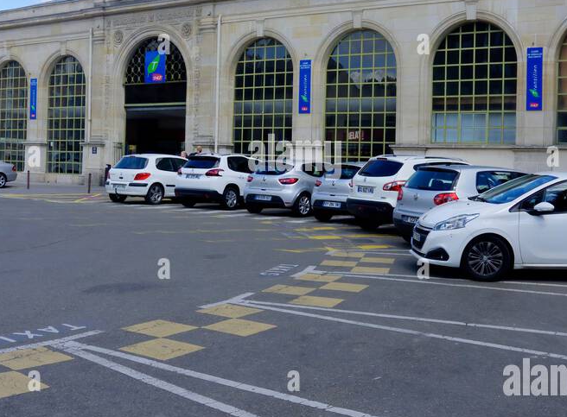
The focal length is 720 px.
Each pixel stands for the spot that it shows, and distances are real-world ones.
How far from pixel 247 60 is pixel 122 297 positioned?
25792 millimetres

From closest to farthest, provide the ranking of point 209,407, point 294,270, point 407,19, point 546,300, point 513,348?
point 209,407, point 513,348, point 546,300, point 294,270, point 407,19

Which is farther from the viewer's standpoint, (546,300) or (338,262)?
(338,262)

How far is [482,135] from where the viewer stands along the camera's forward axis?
2702 cm

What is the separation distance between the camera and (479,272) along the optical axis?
33.4 feet

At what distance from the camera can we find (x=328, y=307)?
8.17 meters

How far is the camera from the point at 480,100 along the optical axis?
1067 inches

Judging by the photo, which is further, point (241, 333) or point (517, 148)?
point (517, 148)

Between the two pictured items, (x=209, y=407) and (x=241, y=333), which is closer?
(x=209, y=407)

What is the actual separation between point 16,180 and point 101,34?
9350 millimetres

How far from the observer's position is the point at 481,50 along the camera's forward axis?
27.1m

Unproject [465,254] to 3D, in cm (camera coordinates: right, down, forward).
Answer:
(259, 65, 1019)

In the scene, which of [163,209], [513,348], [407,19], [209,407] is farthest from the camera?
[407,19]

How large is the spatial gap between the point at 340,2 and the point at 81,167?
17.5 metres

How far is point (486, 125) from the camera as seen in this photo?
27.0m

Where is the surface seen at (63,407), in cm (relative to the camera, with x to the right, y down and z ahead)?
(-146, 132, 481)

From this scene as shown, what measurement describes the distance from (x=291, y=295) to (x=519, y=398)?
4024mm

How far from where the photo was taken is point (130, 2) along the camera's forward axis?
36.0 metres

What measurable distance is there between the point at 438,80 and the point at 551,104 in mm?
4484

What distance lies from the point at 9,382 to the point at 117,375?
2.54 ft

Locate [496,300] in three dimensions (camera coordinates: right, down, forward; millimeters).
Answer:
(2631, 1128, 8836)

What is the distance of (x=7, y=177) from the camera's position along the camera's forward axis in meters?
34.0

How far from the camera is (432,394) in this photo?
206 inches
